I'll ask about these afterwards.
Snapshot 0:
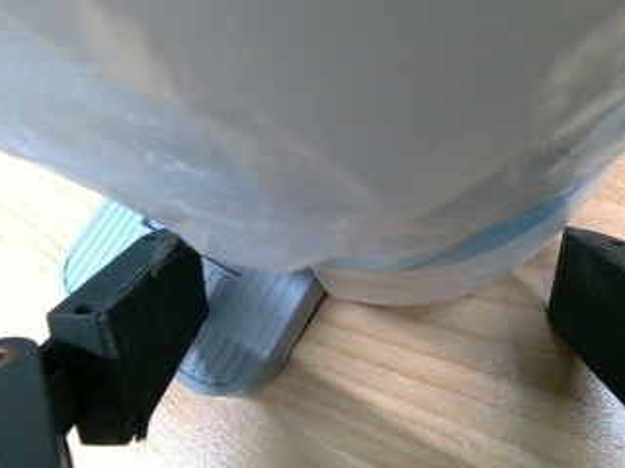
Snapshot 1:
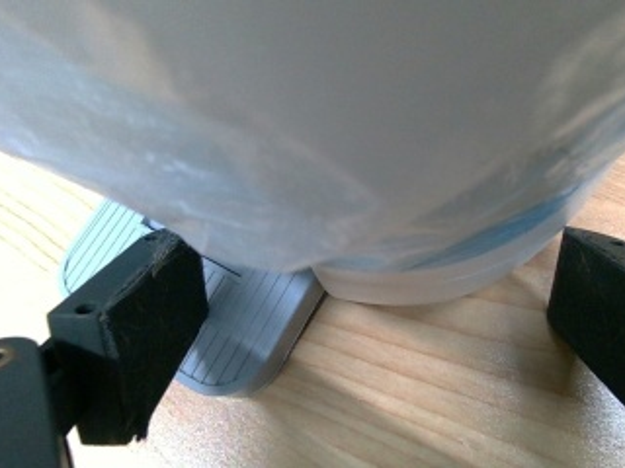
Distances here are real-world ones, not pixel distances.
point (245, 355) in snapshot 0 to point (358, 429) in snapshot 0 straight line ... 3cm
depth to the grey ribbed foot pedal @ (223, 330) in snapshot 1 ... 9cm
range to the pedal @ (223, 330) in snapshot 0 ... 9cm
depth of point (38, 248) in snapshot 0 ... 14cm
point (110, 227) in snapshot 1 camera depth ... 11cm
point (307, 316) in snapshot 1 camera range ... 10cm
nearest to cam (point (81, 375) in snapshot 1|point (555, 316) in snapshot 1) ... Point (81, 375) in snapshot 1
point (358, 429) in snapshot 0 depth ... 9cm
